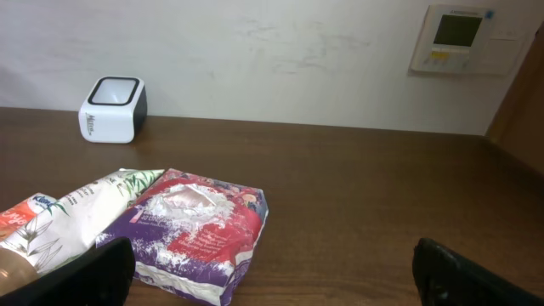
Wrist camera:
How far do the arm's fingertips sit from the orange packet?
1: 1598 millimetres
2: 334 millimetres
3: 731 millimetres
2: 334 millimetres
